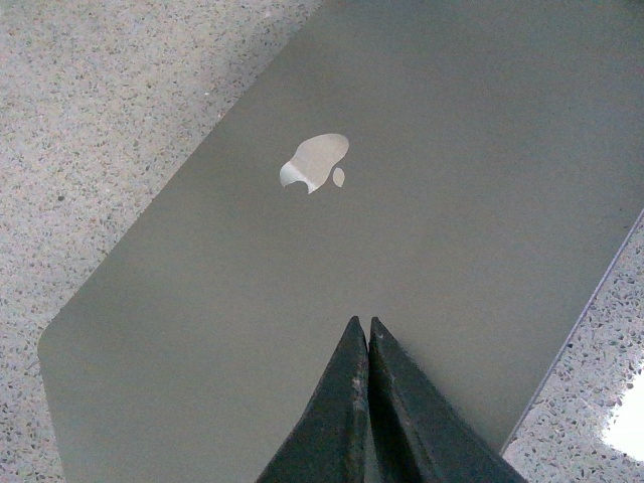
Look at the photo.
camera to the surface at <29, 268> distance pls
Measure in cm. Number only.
23.9
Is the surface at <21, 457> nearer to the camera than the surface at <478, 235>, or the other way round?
surface at <478, 235>
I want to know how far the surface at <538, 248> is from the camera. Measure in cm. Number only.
10.9
